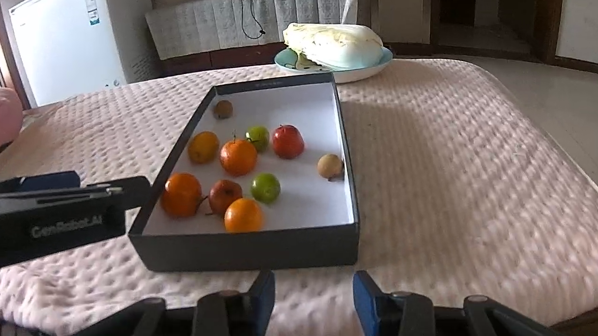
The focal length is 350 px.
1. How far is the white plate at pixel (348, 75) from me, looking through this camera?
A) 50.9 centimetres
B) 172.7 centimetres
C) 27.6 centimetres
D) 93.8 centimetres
A
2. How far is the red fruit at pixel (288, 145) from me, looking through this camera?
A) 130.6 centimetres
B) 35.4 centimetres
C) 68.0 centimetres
B
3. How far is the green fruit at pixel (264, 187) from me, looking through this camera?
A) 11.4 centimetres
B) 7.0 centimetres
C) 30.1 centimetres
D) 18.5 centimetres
C
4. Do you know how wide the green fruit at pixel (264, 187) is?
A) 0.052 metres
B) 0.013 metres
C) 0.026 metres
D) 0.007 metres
C
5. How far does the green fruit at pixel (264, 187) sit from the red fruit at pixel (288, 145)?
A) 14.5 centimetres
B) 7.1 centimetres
B
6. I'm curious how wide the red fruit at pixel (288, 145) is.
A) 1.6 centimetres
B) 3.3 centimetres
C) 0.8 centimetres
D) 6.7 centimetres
B
